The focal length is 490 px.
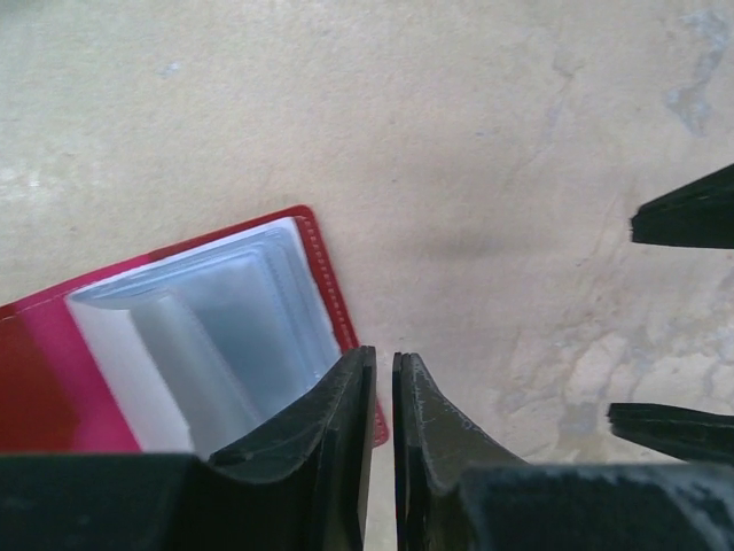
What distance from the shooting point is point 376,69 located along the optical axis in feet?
0.611

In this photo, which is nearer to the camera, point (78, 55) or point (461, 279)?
point (78, 55)

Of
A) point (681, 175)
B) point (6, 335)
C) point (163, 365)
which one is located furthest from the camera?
point (681, 175)

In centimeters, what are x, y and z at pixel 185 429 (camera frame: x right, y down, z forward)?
(-4.6, 4.0, 13.0)

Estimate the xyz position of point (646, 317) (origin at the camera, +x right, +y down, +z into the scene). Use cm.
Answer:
(14.6, 2.2, 24.4)

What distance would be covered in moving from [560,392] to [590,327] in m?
0.035

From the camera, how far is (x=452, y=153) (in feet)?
0.655

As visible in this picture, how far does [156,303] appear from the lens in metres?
0.126

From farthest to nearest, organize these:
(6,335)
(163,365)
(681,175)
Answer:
(681,175)
(6,335)
(163,365)

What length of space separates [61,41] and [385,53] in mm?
105

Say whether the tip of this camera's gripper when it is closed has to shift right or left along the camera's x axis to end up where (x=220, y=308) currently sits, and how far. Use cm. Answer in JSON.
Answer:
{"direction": "left", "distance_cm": 5.2}

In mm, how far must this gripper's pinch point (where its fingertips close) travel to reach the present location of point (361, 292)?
55

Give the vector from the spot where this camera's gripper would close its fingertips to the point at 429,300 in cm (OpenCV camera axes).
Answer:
(2.2, -1.5, 6.0)

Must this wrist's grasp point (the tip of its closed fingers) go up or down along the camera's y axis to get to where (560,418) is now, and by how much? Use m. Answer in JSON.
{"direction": "down", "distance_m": 0.046}

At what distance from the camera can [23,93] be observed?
0.523 feet

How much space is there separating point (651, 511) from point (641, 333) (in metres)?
0.249

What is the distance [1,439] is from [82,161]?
3.45 inches

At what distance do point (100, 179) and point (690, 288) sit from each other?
0.905 feet

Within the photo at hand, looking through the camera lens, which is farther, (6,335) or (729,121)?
(729,121)

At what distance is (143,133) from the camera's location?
17.0 cm

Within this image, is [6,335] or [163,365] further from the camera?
[6,335]

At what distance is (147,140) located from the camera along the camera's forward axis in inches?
6.71

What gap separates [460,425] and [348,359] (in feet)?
0.160

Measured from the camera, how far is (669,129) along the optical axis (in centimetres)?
22.8

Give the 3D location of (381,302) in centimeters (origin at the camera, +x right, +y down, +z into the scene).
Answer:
(0.6, 1.1, 20.2)

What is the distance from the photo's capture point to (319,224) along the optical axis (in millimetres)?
190

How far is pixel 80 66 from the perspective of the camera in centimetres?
16.2
